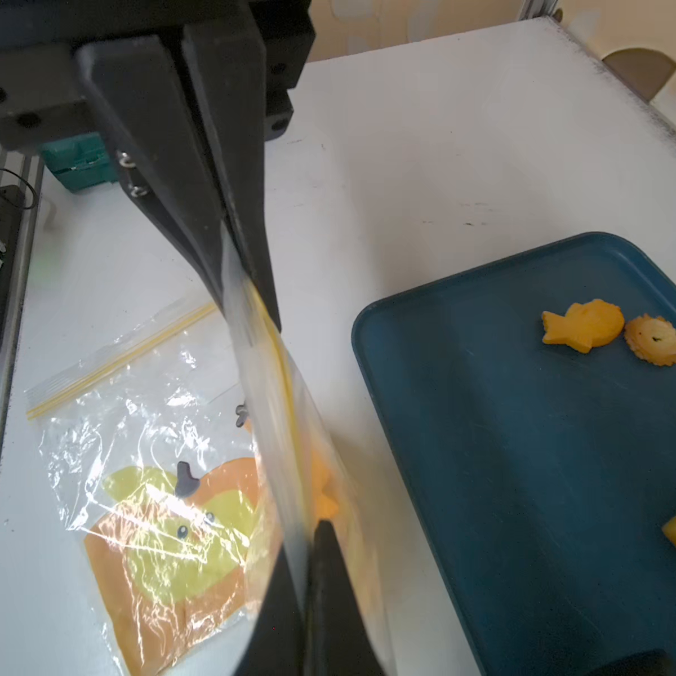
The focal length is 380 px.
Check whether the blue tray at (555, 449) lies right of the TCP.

Yep

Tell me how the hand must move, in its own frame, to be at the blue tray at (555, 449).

The gripper should go 6.8in to the right, 3.8in down and 5.5in forward.

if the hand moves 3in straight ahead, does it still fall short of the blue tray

Yep

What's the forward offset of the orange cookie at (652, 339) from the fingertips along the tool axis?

7.7in in the pointing direction.

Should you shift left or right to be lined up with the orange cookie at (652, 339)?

The orange cookie at (652, 339)? right.

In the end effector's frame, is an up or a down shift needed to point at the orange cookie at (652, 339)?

You'd move down.

